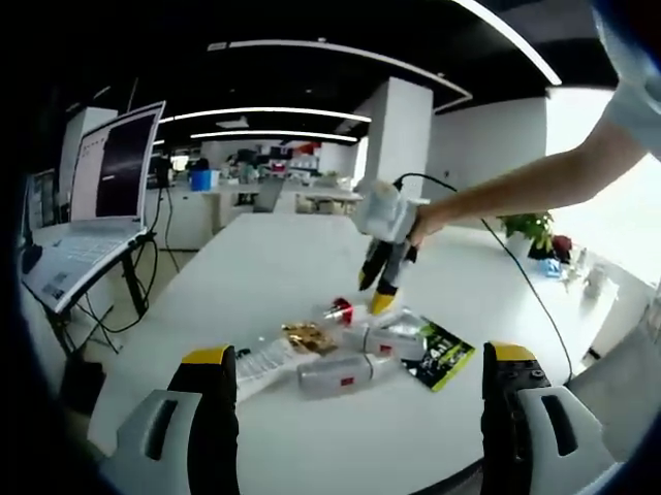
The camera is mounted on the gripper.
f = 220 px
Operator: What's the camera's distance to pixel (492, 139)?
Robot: The depth is 207.0 cm.
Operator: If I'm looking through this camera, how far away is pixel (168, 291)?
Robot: Pixel (168, 291) sits about 32.2 cm away.
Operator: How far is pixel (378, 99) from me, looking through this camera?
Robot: Close to 250.7 cm.
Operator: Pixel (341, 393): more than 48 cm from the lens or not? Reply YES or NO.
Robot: NO
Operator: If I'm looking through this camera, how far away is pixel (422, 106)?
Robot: The depth is 235.2 cm.
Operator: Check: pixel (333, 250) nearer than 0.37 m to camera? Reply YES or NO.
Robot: NO
